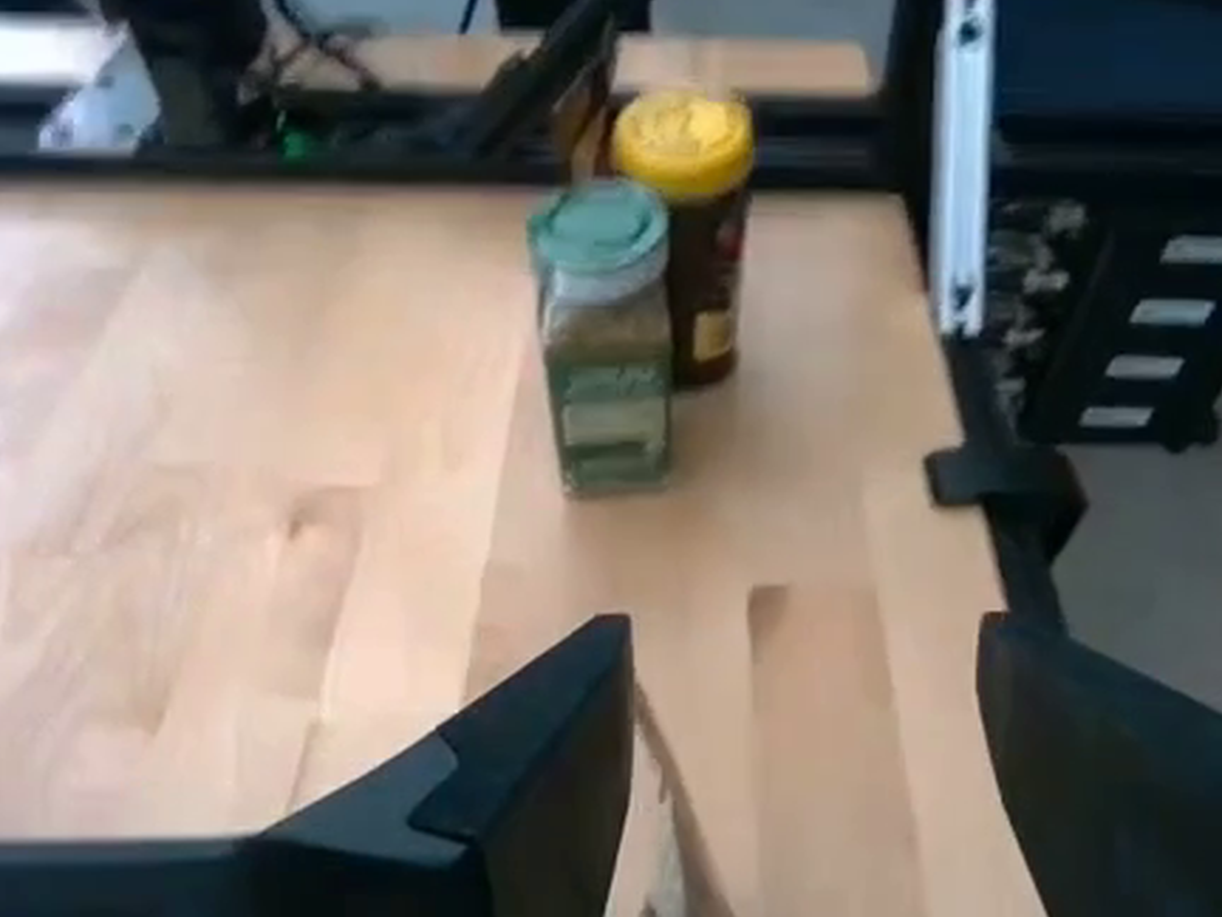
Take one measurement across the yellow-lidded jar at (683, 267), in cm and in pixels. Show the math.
Physical size ≈ 11.1 cm
Edge pixels: (683, 91), (683, 383)
Size in pixels = 383 - 91 = 292 px
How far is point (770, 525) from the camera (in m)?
0.345
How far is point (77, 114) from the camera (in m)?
0.475
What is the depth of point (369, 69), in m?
0.544
